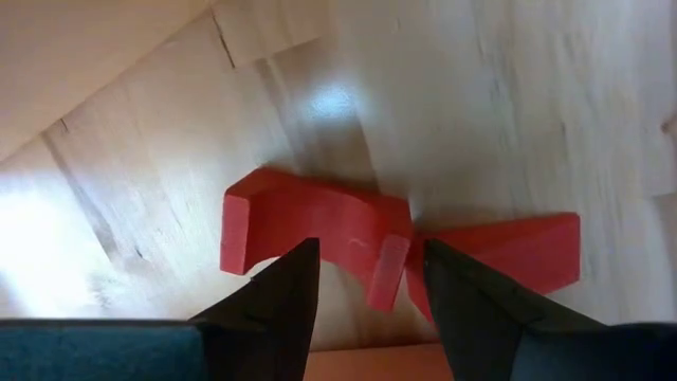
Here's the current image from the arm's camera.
Query: Estimate how far the spot at <292, 140> lies from the spot at <224, 74> in the physical scene. Give it in metres. Format: JSON
Result: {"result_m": 0.032}
Query: How far away does the spot at <292, 140> sit from the point where this was shot in metres? Format: JSON
Result: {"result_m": 0.125}
Query: If I drew a straight line from the spot at <85, 91> to the spot at <472, 234>, how long would it be in metres? Format: JSON
Result: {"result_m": 0.152}
Query: What is the depth value of the spot at <85, 91> in metres? Format: JSON
Result: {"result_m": 0.125}
Query: Length of the straight line joining the spot at <428, 75> and the spot at <287, 39> in metres? Format: JSON
Result: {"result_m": 0.048}
Query: In this picture, how far from the camera is the spot at <224, 74> in metres? Format: JSON
Result: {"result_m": 0.119}
Query: Tell me how far into the scene the spot at <287, 39> sits, measured from the camera. Give it in metres. Format: JSON
Result: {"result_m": 0.113}
Query: The spot at <257, 220> — depth in metres? Format: JSON
Result: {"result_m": 0.108}
